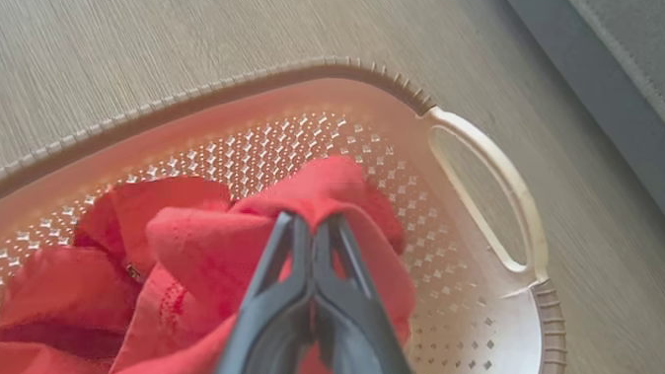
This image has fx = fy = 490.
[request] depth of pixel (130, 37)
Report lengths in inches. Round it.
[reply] 17
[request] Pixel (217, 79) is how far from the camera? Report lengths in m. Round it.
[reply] 0.43
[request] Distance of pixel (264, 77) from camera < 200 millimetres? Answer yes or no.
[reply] no
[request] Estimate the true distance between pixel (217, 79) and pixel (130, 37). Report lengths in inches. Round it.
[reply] 3
